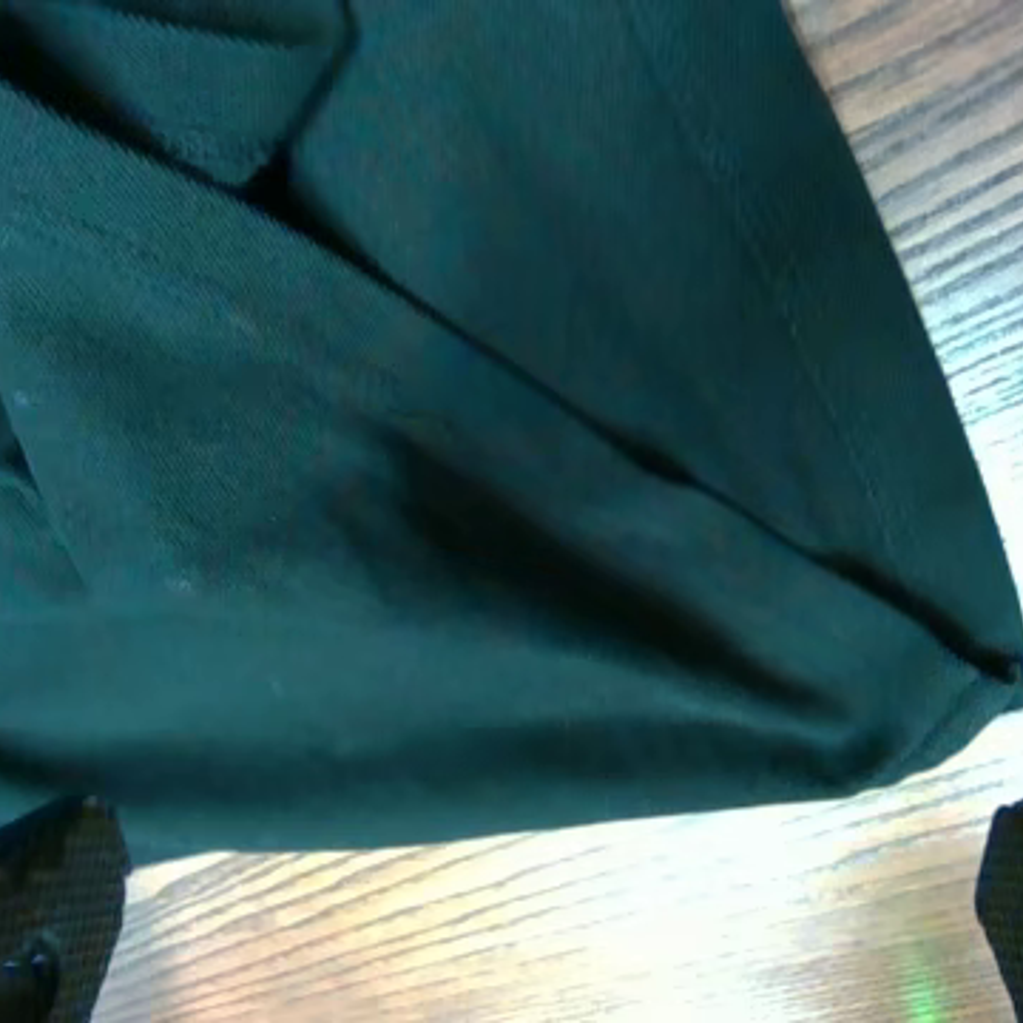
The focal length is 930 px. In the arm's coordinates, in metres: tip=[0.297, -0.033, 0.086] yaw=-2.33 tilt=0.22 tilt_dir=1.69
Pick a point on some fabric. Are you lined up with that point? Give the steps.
Fabric: at (316, 473)
Spot straight below the gripper: (625, 429)
Offset right in the image ≈ -0.058 m
Offset up in the image ≈ -0.013 m
Image right, in the arm's axes = (cos(yaw), sin(yaw)) = (cos(-2.33), sin(-2.33)) = (-0.688, -0.725)
Image up, in the arm's axes = (-sin(yaw), cos(yaw)) = (0.725, -0.688)
Move = offset right × image right + offset up × image up = -0.058 × (-0.688, -0.725) + (-0.013) × (0.725, -0.688) = (0.030, 0.051) m
Goal = tip + move = (0.297, -0.033) + (0.030, 0.051) = (0.327, 0.018) m
Distance to move = √(0.030² + 0.051²) = 0.059 m
Lined up (within 0.02 m)? 0.059 ≥ 0.02, so no
